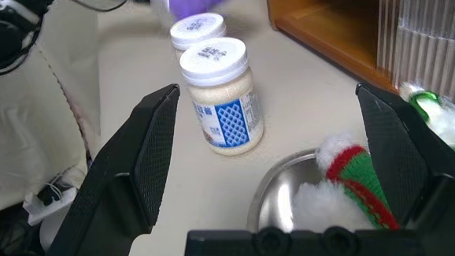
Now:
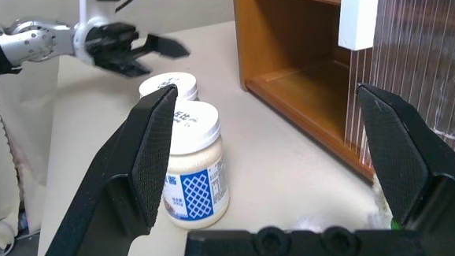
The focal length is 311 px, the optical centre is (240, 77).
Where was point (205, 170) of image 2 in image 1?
[237, 100]
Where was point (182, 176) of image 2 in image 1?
[216, 107]
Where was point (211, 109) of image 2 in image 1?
[238, 43]
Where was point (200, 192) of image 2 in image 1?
[234, 121]
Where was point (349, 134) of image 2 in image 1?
[381, 61]
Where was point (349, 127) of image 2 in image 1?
[381, 54]
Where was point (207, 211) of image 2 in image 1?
[243, 138]
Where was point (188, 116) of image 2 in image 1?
[217, 51]
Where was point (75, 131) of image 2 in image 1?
[119, 79]
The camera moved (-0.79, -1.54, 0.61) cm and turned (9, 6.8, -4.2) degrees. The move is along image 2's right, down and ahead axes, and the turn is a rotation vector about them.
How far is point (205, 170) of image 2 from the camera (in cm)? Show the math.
Match in image 1: (237, 100)
Lens distortion: small
With the camera's turn undone = (237, 100) rotated by (-9, -6.8, 4.2) degrees = (196, 149)
Shift in y = 149 - 170 = -21 px
Pixels from centre = 149 - 77 = 72 px
Depth = (focal length * move down - pixels from centre * move ahead) / shift = (311 * (-1.54) - 72 * 0.61) / (-21) = (-478.94 - 43.92) / (-21) = -522.86 / (-21) = 24.9 cm
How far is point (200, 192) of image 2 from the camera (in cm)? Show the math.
Match in image 1: (234, 121)
Lens distortion: small
With the camera's turn undone = (234, 121) rotated by (-9, -6.8, 4.2) degrees = (191, 171)
Shift in y = 171 - 192 = -21 px
Pixels from centre = 171 - 77 = 94 px
Depth = (focal length * move down - pixels from centre * move ahead) / shift = (311 * (-1.54) - 94 * 0.61) / (-21) = (-478.94 - 57.34) / (-21) = -536.28 / (-21) = 25.5 cm
